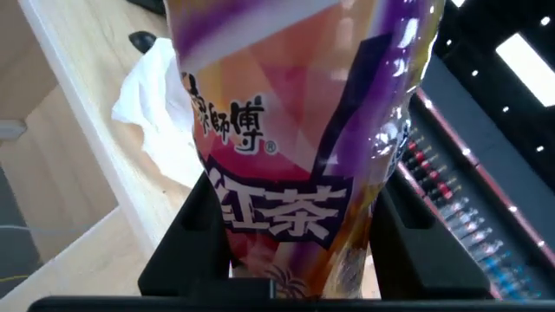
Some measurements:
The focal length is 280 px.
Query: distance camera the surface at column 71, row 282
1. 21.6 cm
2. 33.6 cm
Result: 2.
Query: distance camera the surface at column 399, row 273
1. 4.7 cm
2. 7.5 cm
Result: 2.
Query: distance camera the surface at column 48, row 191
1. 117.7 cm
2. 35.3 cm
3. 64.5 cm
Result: 1.
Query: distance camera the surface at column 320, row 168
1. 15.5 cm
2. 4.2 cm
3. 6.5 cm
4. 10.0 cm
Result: 3.
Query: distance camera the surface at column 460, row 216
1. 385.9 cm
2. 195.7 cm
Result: 2.
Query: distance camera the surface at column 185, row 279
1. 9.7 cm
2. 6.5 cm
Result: 2.
